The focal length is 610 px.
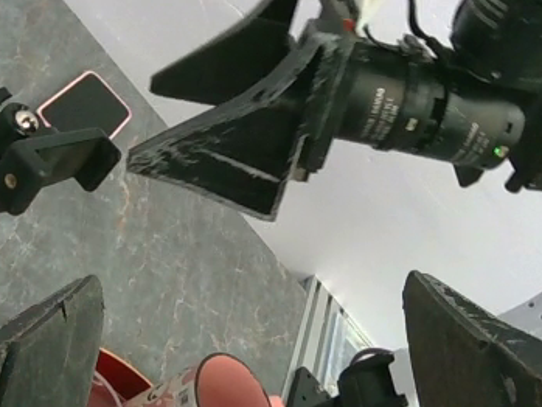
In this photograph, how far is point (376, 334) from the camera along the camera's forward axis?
3.242 feet

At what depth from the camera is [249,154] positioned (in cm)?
30.2

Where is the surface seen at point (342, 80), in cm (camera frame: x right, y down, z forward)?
(3.5, -6.0, 29.8)

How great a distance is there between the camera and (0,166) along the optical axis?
0.312 meters

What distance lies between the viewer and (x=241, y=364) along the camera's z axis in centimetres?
47.3

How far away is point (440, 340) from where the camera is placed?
11.7cm

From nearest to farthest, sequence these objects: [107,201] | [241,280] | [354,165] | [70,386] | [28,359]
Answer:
[28,359] < [70,386] < [107,201] < [241,280] < [354,165]

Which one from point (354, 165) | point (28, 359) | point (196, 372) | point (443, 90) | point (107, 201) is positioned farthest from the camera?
point (354, 165)

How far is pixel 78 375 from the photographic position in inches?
4.99

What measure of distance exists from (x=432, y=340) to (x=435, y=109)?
22.8 centimetres

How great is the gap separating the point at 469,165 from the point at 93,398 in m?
0.337

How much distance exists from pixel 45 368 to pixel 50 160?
9.28 inches

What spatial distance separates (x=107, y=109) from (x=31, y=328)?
0.652m

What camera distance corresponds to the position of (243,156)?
0.303 metres

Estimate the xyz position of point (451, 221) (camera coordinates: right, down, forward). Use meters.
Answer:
(0.257, 0.026, 0.874)

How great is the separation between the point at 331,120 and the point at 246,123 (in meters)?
0.046

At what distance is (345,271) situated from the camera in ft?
3.104

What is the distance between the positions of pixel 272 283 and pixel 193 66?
509 mm

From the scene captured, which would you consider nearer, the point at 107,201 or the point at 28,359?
the point at 28,359

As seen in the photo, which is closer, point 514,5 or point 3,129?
point 514,5

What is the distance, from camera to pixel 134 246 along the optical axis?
0.644 m

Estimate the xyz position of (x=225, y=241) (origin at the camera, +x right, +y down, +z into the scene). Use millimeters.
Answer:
(-59, 50, 802)

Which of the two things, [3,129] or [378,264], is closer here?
[3,129]
